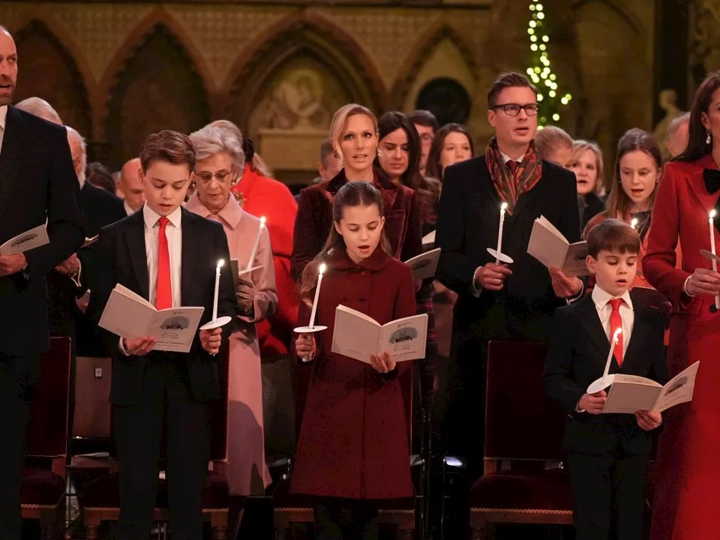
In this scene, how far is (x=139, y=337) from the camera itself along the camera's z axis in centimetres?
804

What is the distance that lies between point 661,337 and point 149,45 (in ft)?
64.6

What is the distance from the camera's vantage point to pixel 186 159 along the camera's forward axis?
865 cm

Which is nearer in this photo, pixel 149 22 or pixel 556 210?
pixel 556 210

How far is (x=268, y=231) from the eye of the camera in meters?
10.6

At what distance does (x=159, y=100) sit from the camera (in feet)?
91.3

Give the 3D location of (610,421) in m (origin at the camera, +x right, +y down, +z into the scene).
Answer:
(0.79, 0.48, 8.38)

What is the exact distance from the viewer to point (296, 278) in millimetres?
9749

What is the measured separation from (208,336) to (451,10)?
19501 millimetres

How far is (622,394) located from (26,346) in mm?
1845

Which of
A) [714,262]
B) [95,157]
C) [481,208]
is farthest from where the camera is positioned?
[95,157]

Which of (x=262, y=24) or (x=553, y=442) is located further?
(x=262, y=24)

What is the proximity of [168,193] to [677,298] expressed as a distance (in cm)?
168

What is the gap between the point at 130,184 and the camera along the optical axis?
13433 mm

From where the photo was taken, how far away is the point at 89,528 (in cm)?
871

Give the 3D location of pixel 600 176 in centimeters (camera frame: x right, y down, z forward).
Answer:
(124, -48, 1368)

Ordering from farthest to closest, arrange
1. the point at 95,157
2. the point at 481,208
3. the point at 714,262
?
the point at 95,157
the point at 481,208
the point at 714,262

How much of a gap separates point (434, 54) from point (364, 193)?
18929mm

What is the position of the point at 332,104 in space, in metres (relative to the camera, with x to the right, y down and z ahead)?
(-0.29, -1.76, 28.28)

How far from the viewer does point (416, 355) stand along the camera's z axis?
8462mm

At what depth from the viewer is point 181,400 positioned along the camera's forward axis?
8.47 metres

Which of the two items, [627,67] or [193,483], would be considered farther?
[627,67]

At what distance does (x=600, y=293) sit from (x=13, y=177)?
1.93 m
